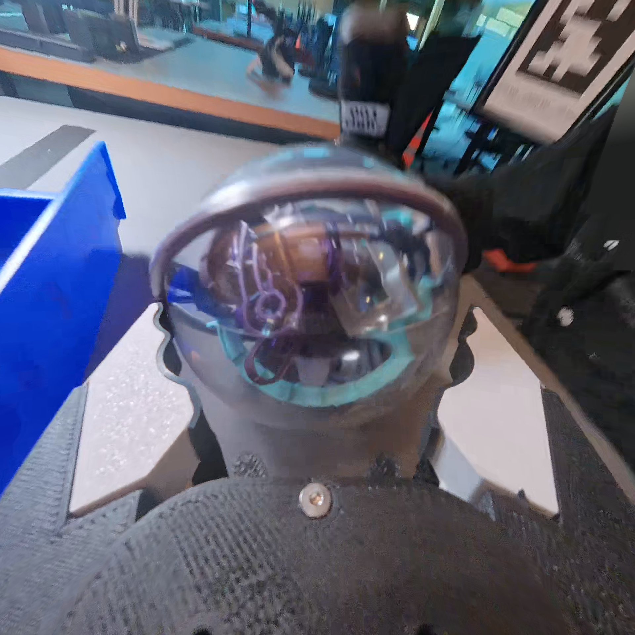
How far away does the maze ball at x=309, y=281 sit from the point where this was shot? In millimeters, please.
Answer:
100 millimeters.
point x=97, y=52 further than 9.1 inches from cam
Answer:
Yes.
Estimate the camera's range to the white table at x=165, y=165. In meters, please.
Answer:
0.42 meters.
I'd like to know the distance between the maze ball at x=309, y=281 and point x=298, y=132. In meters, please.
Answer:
0.67 meters.
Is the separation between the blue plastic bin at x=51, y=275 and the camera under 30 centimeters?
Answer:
Yes.
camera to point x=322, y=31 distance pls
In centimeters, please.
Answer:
243 centimeters.
